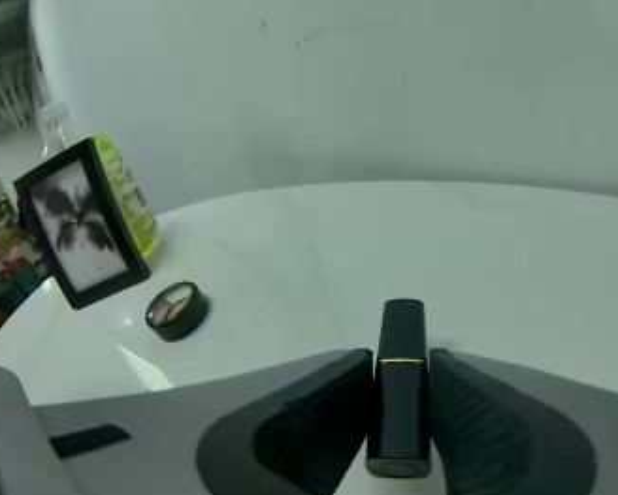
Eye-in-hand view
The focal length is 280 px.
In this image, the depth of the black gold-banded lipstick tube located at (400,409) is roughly 10.3 centimetres.
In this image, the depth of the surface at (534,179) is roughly 22.3 centimetres.
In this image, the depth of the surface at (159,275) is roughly 32.2 centimetres.
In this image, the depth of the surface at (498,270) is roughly 17.2 centimetres.
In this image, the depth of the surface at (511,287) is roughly 15.7 centimetres.
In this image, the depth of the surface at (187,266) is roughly 31.9 centimetres.
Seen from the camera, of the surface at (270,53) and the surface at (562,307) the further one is the surface at (270,53).
